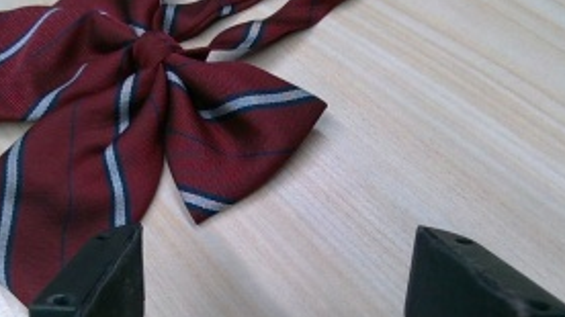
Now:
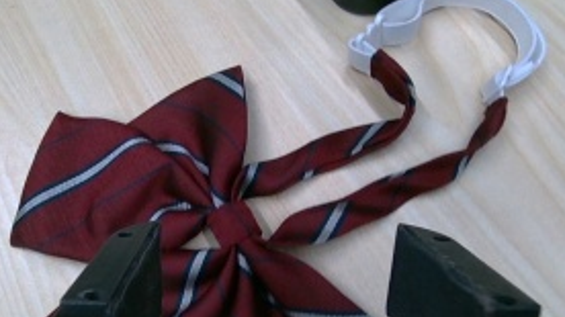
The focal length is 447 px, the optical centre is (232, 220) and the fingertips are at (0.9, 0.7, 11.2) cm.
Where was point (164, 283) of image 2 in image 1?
[98, 117]
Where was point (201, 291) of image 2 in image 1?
[136, 115]
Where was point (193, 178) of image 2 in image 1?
[113, 23]
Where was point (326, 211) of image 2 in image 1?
[247, 26]
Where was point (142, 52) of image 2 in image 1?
out of view
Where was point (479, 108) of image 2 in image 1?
out of view
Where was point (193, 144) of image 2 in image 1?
[111, 7]
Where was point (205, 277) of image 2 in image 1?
[138, 102]
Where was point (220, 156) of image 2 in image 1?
[136, 3]
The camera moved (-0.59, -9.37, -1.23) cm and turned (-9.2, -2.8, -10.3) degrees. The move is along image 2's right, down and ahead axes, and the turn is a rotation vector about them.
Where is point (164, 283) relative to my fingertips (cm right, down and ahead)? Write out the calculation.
Match in image 1: (98, 117)
Lens distortion: small
With the camera's turn undone = (98, 117) rotated by (9.2, 2.8, 10.3) degrees = (143, 18)
Shift in y = 18 - 283 = -265 px
Pixels from centre = 18 - 220 = -202 px
Depth = (focal length * move down - pixels from centre * move ahead) / shift = (447 * (-9.37) - (-202) * (-1.23)) / (-265) = (-4188.39 - 248.46) / (-265) = -4436.85 / (-265) = 16.7 cm
Right of the camera = (x - centre x) * depth / focal length = (164 - 232) * 16.7 / 447 = -2.5 cm
Down from the camera = (y - centre y) * depth / focal length = (283 - 220) * 16.7 / 447 = 2.4 cm
Offset = (right, down, depth) - fingertips = (-2.5, 2.4, 16.7) - (0.9, 0.7, 11.2) = (-3.4, 1.7, 5.5) cm
Between the fingers? no
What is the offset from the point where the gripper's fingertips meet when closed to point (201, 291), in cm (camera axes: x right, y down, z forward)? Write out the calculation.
Match in image 1: (136, 115)
Lens distortion: small
With the camera's turn undone = (136, 115) rotated by (9.2, 2.8, 10.3) degrees = (182, 23)
Shift in y = 23 - 291 = -268 px
Pixels from centre = 23 - 220 = -197 px
Depth = (focal length * move down - pixels from centre * move ahead) / shift = (447 * (-9.37) - (-197) * (-1.23)) / (-268) = (-4188.39 - 242.31) / (-268) = -4430.7 / (-268) = 16.5 cm
Right of the camera = (x - centre x) * depth / focal length = (201 - 232) * 16.5 / 447 = -1.1 cm
Down from the camera = (y - centre y) * depth / focal length = (291 - 220) * 16.5 / 447 = 2.6 cm
Offset = (right, down, depth) - fingertips = (-1.1, 2.6, 16.5) - (0.9, 0.7, 11.2) = (-2.0, 1.9, 5.3) cm
Between the fingers? no
